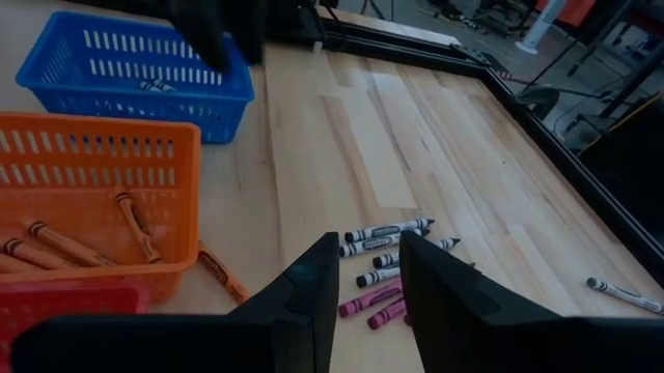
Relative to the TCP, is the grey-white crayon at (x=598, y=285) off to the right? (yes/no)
yes

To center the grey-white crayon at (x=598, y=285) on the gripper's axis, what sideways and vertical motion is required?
right: 23.5 cm, down: 14.1 cm

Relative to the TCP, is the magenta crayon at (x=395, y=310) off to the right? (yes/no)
yes

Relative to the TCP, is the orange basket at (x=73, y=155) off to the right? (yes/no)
no

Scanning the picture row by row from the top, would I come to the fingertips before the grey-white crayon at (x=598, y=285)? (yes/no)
yes

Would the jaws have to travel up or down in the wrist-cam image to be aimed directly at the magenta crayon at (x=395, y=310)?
down

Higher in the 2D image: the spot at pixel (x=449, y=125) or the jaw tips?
the spot at pixel (x=449, y=125)

